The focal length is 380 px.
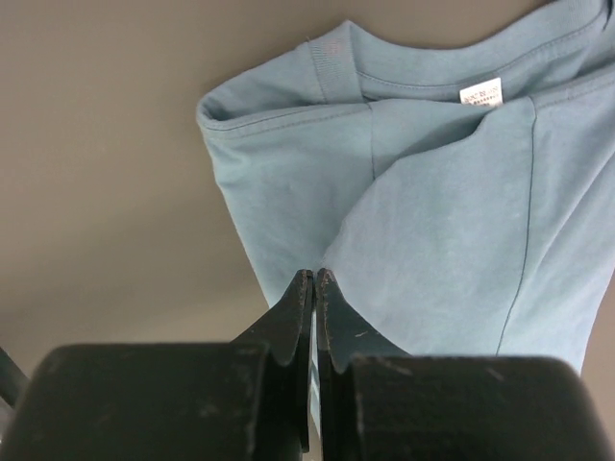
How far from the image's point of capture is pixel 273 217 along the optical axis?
220 mm

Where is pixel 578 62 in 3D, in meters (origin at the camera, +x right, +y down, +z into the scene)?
(0.148, -0.094, 0.207)

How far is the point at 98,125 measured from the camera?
185mm

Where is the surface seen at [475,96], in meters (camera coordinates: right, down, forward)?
(0.090, -0.075, 0.206)

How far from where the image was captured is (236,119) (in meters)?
0.179

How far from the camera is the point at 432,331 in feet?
0.884

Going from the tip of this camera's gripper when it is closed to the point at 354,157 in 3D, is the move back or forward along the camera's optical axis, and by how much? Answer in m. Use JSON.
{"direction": "forward", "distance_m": 0.061}

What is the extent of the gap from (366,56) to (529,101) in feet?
0.313

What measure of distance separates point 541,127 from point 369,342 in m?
0.199

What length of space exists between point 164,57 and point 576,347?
0.373m

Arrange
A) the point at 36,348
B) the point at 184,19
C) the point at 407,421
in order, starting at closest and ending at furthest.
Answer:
the point at 407,421 < the point at 184,19 < the point at 36,348

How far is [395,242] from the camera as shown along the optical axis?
0.774 ft

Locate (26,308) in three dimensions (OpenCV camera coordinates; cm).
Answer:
(-16.8, 4.6, 21.8)

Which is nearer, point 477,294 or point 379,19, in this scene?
point 379,19

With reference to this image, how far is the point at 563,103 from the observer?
21.0cm

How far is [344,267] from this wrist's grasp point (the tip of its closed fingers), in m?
0.087

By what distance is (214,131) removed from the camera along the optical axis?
0.584 ft

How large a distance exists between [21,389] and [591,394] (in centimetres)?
48.0

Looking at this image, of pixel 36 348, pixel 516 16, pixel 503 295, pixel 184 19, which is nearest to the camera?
pixel 184 19

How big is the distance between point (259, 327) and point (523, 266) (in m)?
0.231

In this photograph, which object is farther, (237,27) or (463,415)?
(237,27)

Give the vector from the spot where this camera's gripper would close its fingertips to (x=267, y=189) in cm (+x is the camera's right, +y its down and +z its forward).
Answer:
(-2.6, -4.2, 6.1)

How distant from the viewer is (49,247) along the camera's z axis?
0.206 meters

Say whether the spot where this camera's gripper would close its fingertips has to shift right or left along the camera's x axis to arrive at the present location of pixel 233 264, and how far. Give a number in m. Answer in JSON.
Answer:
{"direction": "left", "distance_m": 0.049}

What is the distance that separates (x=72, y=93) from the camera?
17.8cm

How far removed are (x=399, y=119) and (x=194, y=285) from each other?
6.13 inches

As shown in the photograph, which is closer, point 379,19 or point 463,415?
point 463,415
